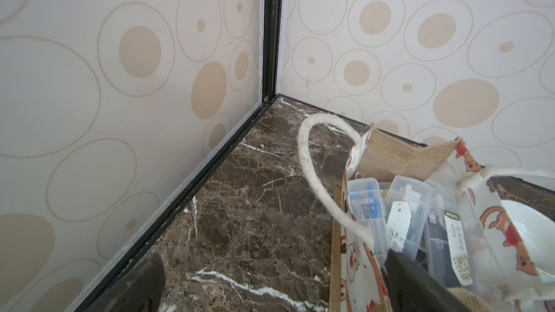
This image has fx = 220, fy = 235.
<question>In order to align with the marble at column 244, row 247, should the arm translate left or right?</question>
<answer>Left, judging by the image.</answer>
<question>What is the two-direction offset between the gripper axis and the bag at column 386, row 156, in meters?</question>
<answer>The in-plane displacement from the gripper axis to the bag at column 386, row 156 amounts to 0.155m to the right and 0.069m down.</answer>
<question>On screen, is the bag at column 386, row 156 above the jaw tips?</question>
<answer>Yes.</answer>
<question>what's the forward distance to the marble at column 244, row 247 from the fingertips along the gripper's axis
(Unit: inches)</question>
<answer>Close to 6.5in.</answer>
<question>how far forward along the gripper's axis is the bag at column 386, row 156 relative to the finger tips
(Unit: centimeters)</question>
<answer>20.5cm along the approach axis.</answer>
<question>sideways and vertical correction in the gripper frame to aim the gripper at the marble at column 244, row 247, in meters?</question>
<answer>It's 0.043m to the left and 0.191m down in the gripper's frame.</answer>
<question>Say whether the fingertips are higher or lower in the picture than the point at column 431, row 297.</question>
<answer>The fingertips are higher in the picture.</answer>
